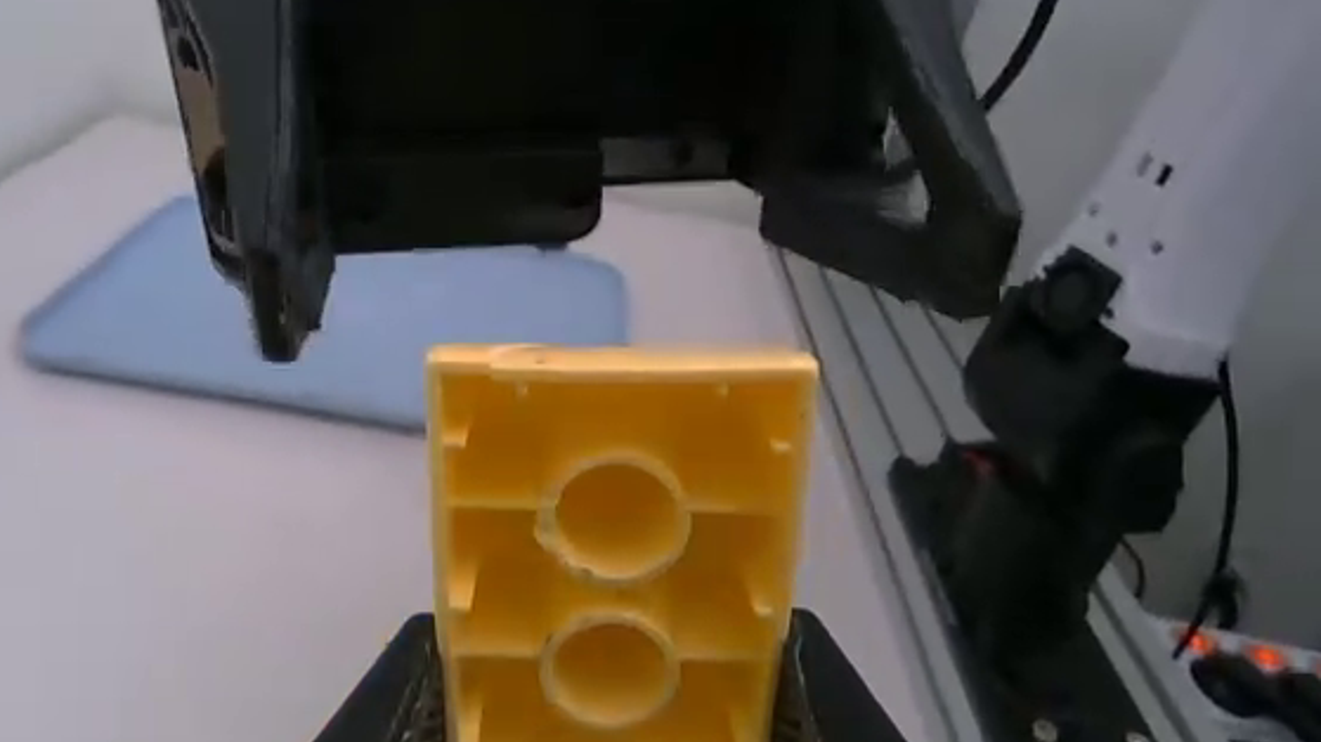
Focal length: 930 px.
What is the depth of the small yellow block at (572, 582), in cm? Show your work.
Physical span ≈ 3.2 cm
Edges: (438, 579), (790, 587)
Span in the image = √((790 − 438)² + (587 − 579)²) = 352 px
Distance from the camera = focal length × physical span ÷ span in the image = 930 × 3.2 ÷ 352 = 8.5 cm
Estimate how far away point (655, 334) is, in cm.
73.3
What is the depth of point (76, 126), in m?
0.888
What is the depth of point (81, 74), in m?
0.882
